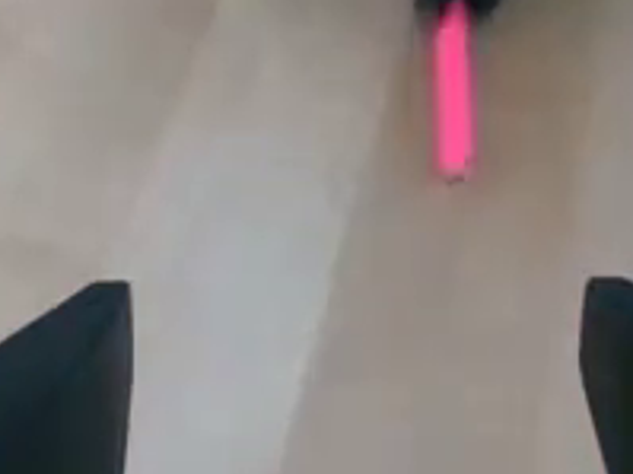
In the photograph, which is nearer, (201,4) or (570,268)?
(570,268)

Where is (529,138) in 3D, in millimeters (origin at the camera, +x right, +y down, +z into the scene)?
(50, -24, 244)

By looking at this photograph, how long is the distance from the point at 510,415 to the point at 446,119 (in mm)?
67

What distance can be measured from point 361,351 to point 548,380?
3.9 cm

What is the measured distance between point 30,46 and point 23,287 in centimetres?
6.2

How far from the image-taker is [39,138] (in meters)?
0.23

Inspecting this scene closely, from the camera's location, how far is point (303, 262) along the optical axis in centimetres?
22.5

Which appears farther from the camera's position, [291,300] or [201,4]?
[201,4]

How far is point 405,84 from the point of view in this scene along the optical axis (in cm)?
24.8

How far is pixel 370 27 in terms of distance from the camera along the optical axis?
254mm

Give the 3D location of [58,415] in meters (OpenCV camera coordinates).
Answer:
(-0.020, 0.014, 0.079)

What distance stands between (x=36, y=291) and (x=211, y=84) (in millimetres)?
64

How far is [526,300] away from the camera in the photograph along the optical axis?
0.23 meters

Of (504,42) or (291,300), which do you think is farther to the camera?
(504,42)

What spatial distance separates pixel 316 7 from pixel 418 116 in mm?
39

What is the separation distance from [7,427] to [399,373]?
0.494 feet

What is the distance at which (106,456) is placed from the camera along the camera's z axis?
0.09 metres

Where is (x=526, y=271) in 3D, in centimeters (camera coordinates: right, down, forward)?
(4.6, 0.7, 22.9)

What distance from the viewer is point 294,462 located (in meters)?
0.21

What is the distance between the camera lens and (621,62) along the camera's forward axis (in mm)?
257

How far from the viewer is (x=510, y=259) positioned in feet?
0.76
